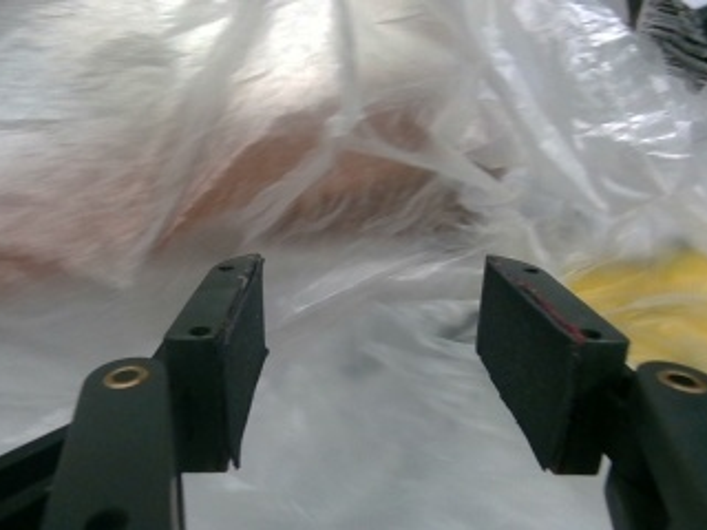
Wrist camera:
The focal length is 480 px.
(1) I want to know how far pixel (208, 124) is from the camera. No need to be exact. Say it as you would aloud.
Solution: Two hundred forty-four millimetres
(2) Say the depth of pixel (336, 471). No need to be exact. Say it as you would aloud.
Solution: One hundred forty-six millimetres
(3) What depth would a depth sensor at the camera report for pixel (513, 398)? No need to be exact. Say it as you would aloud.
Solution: Ninety-two millimetres
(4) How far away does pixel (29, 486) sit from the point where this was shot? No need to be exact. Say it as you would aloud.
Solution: Sixty-one millimetres
